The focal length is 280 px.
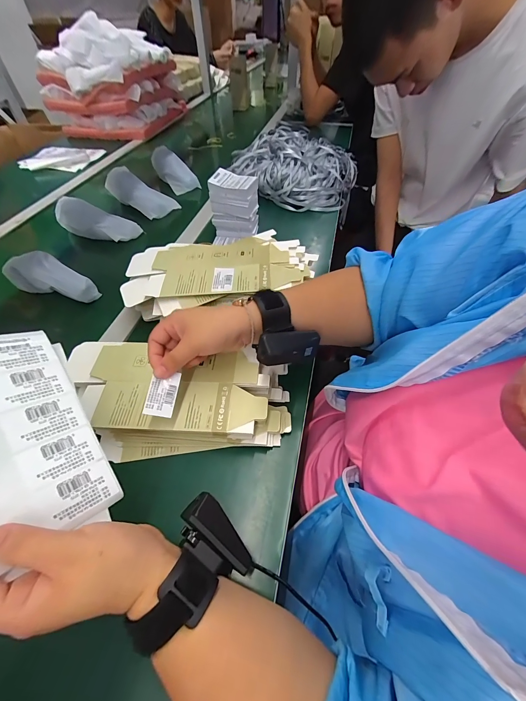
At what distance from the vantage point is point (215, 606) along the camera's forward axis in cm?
20.5

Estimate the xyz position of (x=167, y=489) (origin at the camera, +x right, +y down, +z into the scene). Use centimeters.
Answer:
(-12.6, 18.4, 37.2)

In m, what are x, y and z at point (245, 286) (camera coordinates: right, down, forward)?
(-0.025, -0.093, 0.410)

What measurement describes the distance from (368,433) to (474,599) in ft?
0.507

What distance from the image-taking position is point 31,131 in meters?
1.612

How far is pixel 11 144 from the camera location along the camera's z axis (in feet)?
5.361

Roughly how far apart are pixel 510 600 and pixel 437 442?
0.340 ft

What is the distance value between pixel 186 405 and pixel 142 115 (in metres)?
1.288

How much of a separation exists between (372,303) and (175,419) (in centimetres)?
26.3

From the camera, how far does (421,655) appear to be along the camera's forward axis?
163 millimetres

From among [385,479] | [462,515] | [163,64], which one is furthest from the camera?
[163,64]

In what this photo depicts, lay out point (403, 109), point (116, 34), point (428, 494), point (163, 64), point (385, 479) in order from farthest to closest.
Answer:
point (163, 64), point (116, 34), point (403, 109), point (385, 479), point (428, 494)

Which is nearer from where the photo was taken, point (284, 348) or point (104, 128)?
point (284, 348)

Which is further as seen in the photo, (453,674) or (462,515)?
(462,515)

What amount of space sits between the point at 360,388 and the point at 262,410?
0.361 ft

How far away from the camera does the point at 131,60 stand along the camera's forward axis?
1011mm

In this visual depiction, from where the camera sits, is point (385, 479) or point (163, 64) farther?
point (163, 64)

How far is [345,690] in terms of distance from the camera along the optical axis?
0.189 m

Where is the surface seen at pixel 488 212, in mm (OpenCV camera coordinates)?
(190, -116, 237)

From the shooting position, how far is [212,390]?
34.0 centimetres

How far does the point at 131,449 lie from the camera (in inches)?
13.42

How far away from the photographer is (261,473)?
325 mm

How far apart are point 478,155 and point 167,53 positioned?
133.8cm
